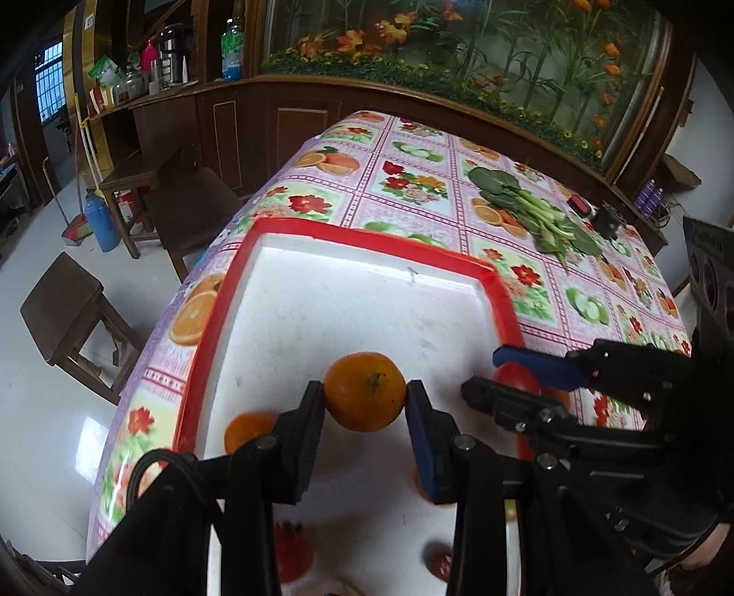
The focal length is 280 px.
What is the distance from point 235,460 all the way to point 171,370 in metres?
0.118

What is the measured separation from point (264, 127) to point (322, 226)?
1.217m

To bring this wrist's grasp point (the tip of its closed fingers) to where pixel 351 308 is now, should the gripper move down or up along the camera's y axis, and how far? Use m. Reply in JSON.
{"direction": "up", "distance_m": 0.040}

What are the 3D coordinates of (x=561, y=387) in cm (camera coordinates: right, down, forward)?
(10.8, 3.9, 12.2)

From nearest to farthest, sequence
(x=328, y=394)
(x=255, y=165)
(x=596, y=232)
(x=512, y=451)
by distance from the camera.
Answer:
(x=328, y=394) → (x=512, y=451) → (x=596, y=232) → (x=255, y=165)

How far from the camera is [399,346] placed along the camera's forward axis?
0.191 m

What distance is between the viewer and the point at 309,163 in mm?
305

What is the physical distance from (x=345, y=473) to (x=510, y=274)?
24.6 cm

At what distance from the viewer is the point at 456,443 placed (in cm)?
7.7

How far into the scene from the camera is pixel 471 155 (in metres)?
0.430

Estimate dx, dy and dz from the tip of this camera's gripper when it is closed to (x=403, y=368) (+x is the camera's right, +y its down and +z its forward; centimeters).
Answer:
(2.7, 0.0, 5.1)

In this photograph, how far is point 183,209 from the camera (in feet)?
2.159

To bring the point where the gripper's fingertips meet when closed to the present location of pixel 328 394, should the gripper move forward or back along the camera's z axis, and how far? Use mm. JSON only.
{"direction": "back", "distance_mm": 21}

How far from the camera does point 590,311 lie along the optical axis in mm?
262

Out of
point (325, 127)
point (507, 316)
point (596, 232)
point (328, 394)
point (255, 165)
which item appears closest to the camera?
point (328, 394)

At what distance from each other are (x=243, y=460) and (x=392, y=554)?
4.49 inches

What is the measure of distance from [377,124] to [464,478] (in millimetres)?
547

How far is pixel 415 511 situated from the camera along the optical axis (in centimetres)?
13.1

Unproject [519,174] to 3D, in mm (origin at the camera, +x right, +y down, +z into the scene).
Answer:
(304, -276, 441)

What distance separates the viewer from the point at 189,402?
0.388 feet

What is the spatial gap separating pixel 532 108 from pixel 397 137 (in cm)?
102.7

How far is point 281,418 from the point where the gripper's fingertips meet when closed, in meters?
0.048

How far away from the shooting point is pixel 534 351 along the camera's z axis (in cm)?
13.5

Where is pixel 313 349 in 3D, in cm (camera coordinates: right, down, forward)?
(-3.2, 2.1, 17.6)

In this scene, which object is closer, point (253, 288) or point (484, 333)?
point (253, 288)

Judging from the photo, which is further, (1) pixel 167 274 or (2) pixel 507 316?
(1) pixel 167 274
